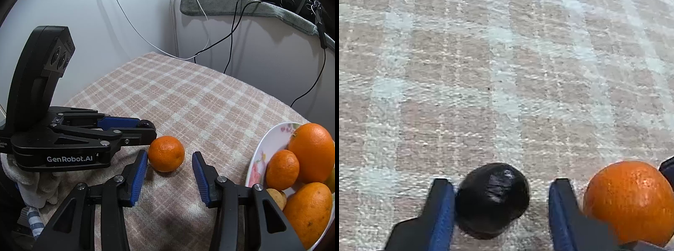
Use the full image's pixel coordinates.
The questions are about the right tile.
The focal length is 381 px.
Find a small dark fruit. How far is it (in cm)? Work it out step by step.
Position in the image: (493, 201)
Opposite edges: (466, 174), (511, 223)
Apparent span = √((511 − 466)² + (223 − 174)²) = 67 px
True span ≈ 2.1 cm
Depth = focal length × true span / apparent span = 381 × 2.1 / 67 = 11.9 cm
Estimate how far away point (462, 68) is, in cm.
16.2
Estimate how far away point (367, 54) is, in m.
0.148
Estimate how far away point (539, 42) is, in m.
0.189
